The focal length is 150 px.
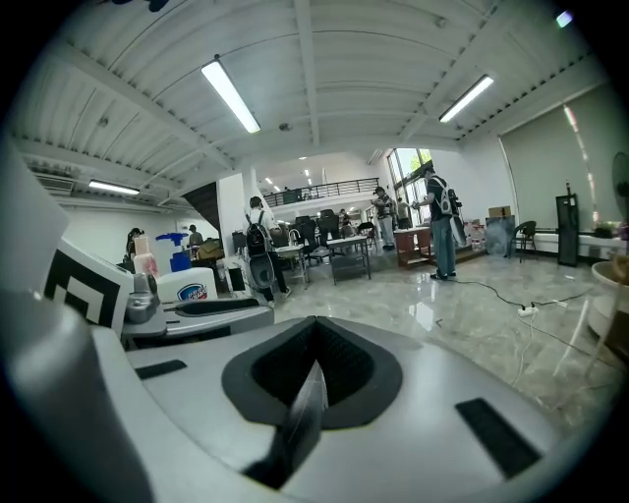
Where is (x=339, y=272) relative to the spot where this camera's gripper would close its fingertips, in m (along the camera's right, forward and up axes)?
(0.486, 3.073, -0.512)

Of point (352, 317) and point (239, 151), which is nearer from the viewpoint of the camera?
point (352, 317)

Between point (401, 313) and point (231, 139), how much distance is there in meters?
3.766

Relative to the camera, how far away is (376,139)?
279.6 cm

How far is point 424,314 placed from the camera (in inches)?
51.66

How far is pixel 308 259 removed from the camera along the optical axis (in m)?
3.714

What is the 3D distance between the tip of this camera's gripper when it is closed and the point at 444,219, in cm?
257.1

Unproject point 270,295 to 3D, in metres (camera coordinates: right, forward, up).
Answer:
(-0.735, 2.210, -0.763)

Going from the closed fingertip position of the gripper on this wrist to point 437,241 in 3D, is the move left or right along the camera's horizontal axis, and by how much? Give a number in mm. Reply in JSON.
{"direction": "right", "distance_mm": 1858}

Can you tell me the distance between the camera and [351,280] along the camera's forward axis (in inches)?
111.81

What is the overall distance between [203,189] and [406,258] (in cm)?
532.3

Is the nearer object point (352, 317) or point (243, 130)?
point (352, 317)

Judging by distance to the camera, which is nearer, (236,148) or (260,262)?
(260,262)

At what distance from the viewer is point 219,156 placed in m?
2.419

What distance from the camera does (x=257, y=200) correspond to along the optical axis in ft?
7.640

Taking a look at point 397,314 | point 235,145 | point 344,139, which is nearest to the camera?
point 397,314

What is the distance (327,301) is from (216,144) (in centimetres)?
339.6

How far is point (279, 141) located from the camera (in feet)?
8.734

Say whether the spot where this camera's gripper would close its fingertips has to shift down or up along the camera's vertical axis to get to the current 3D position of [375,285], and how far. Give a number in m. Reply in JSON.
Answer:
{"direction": "down", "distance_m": 0.612}

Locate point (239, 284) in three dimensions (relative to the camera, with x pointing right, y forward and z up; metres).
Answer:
(-1.480, 2.574, -0.715)

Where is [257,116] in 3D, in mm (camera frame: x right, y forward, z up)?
(-957, 1832, 2096)

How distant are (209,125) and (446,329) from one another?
13.228 feet

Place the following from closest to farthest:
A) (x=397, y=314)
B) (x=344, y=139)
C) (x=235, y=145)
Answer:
(x=397, y=314)
(x=235, y=145)
(x=344, y=139)

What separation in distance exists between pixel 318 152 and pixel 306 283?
2.805 m

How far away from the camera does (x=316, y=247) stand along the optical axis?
3582 mm

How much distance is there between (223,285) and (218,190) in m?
2.330

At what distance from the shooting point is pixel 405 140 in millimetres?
2714
